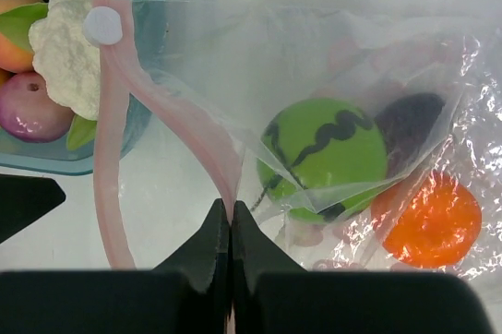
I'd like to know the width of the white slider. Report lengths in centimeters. Around 1.5cm.
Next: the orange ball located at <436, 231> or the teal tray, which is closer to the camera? The orange ball.
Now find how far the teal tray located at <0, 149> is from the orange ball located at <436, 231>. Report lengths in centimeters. Around 40.2cm.
